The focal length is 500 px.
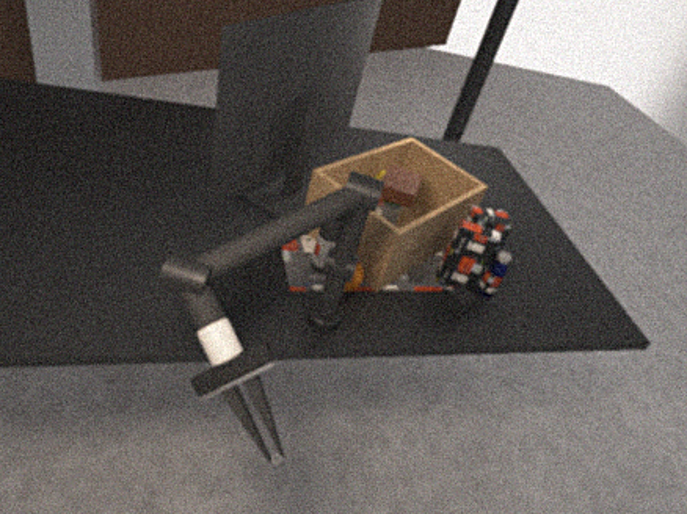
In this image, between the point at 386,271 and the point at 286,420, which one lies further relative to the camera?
the point at 286,420

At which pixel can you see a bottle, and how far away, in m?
[494, 275], 1.160 m

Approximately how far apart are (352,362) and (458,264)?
1005mm

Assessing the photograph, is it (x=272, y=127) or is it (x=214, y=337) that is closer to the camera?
(x=214, y=337)

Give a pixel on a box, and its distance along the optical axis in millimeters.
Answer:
(468, 256), 1137 millimeters

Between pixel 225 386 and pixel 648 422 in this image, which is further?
pixel 648 422

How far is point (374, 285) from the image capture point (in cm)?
113.6

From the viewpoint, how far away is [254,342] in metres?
0.96

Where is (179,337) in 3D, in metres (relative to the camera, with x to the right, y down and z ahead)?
(-0.293, 0.145, 0.930)

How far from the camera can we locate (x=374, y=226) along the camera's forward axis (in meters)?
1.07

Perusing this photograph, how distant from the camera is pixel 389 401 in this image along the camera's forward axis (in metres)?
1.95

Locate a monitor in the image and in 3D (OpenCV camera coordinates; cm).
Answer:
(284, 99), at (-12.6, -34.0, 109.1)

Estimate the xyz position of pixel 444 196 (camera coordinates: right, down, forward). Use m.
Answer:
(0.277, -0.165, 1.361)

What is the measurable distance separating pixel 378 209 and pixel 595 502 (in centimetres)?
142.4

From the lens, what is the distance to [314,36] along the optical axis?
3.506ft

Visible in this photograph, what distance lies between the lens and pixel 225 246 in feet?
2.28

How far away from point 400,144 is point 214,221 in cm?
52.2

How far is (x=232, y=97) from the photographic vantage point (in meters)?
0.93

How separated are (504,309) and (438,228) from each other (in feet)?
0.83

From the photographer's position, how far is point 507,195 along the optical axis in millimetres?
1625
